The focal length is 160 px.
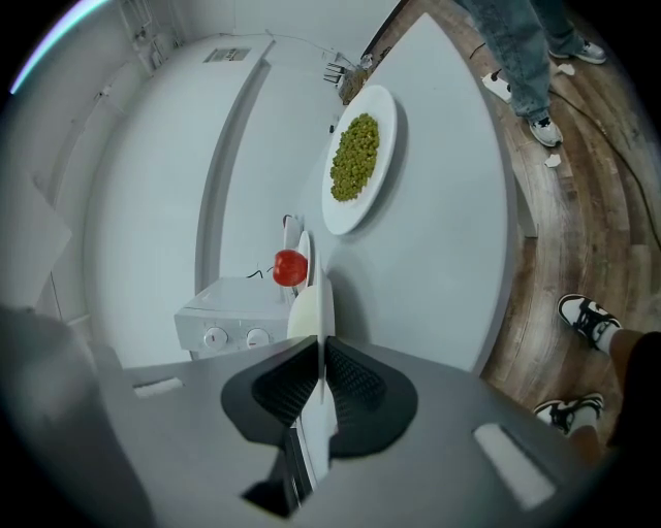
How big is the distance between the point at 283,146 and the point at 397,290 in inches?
67.71

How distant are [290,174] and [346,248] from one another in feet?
4.818

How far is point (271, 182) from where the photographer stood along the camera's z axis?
1.285 meters

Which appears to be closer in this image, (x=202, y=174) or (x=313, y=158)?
(x=202, y=174)

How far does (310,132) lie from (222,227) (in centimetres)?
129.8

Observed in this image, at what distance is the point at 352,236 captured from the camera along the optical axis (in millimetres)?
159

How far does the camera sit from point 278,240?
1340 mm

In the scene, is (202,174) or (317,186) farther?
(202,174)

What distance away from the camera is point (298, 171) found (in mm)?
1361

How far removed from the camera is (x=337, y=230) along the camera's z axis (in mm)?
160

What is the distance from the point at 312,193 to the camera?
1.164ft

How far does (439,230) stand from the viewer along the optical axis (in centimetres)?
7.1

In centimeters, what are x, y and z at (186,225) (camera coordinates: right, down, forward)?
(-111.6, -28.4, 95.2)

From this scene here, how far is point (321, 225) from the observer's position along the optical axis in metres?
0.263

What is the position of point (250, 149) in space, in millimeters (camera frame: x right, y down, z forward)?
(-741, -1062, 1190)

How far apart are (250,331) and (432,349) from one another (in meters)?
0.274

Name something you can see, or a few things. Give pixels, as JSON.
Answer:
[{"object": "plate", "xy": [325, 300]}]

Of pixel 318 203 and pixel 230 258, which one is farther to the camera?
pixel 230 258
